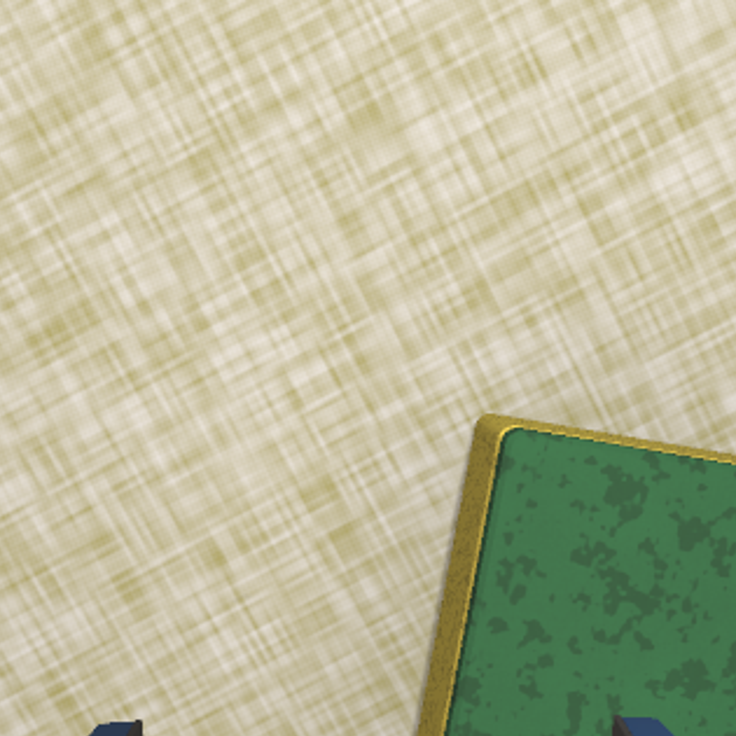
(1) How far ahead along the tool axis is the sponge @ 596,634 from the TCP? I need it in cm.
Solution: Around 2.9 centimetres forward.
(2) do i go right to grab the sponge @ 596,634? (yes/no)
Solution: yes
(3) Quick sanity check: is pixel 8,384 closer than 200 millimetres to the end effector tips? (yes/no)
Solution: yes
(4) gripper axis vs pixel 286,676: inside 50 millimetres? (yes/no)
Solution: yes
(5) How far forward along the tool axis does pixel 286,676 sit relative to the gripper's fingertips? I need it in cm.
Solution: Approx. 6.0 centimetres.
